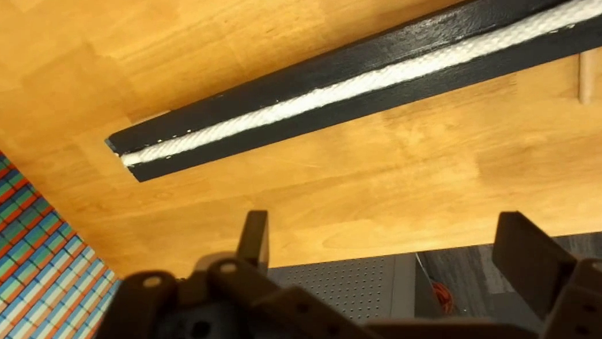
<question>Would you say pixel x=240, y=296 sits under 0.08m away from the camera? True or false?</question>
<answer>false</answer>
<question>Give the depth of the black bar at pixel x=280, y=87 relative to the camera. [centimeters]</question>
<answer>40.9cm</answer>
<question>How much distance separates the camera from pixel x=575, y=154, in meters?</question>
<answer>0.440m</answer>
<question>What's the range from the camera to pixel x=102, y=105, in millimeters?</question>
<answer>551mm</answer>
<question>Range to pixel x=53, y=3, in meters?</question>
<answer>0.480m</answer>
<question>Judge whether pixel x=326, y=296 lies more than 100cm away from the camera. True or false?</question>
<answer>true</answer>
